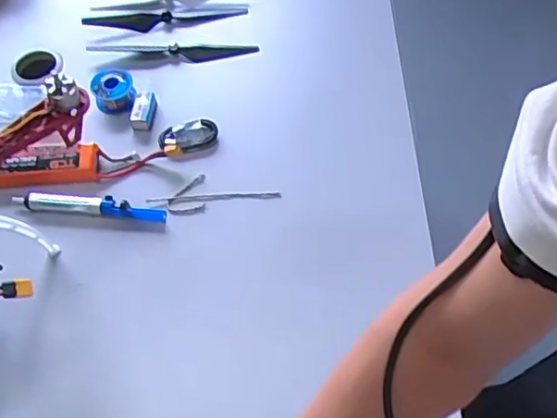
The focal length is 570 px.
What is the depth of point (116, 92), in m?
0.75
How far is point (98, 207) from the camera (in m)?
0.67
